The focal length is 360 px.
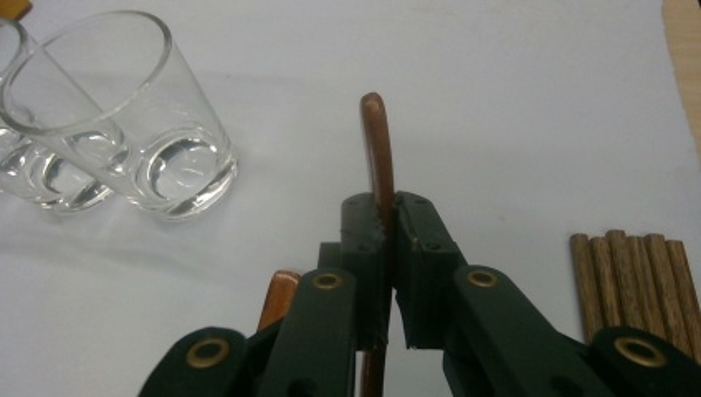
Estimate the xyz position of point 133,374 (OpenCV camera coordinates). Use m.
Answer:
(-0.102, 0.082, 0.167)

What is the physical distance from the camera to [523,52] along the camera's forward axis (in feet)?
0.77

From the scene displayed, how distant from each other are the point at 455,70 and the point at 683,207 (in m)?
0.14

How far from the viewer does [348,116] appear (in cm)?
22.8

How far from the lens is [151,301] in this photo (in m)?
0.18

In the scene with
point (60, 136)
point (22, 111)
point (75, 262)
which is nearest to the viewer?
point (60, 136)

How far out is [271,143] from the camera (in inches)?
8.87

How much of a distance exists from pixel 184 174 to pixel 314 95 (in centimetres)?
10.2

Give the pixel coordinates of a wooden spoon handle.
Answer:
(377, 149)

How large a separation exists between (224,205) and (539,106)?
19.4cm

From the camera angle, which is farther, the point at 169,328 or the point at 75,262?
the point at 75,262

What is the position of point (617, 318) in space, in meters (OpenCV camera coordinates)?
(0.110, 0.049, 0.147)

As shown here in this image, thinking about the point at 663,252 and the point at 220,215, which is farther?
the point at 220,215

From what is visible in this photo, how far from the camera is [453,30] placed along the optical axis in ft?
0.83

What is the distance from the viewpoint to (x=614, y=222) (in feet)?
0.57

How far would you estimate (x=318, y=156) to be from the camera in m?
0.21

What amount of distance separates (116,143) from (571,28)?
278 millimetres

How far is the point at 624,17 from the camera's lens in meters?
0.24
